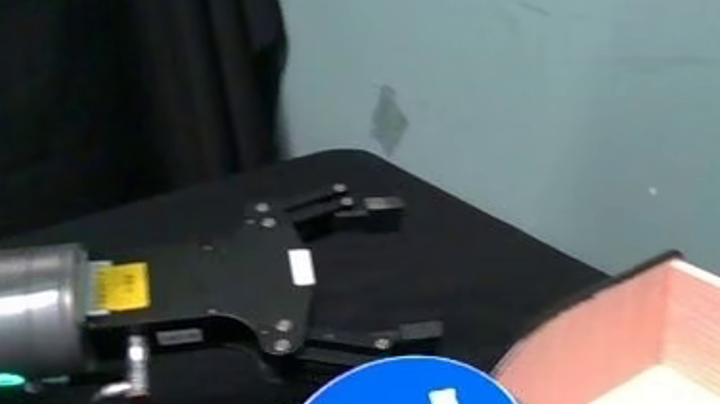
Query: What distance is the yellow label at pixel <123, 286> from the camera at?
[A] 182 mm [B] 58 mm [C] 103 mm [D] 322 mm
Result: [D] 322 mm
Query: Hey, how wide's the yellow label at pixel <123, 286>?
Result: 21 mm.
